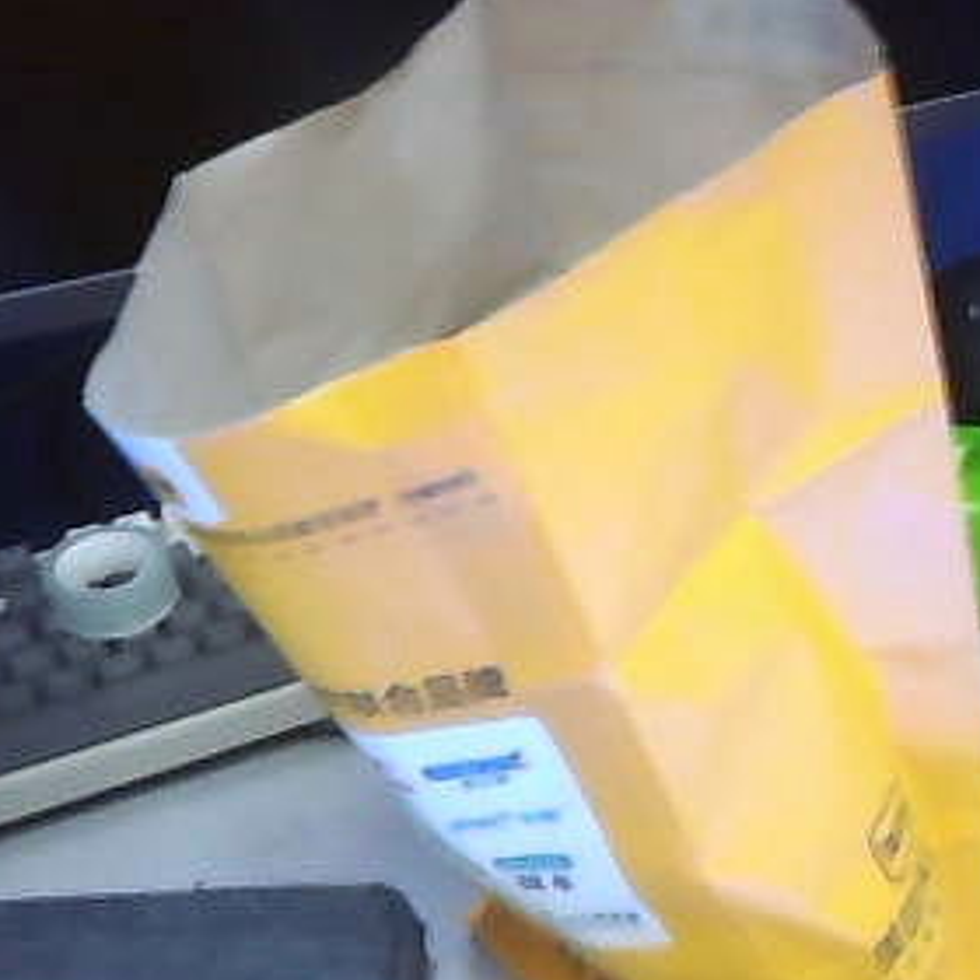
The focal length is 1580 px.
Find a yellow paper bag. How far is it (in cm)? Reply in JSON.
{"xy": [523, 369], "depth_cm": 25.2}
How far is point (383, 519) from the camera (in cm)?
26.9
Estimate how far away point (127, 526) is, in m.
0.625
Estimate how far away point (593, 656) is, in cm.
29.1
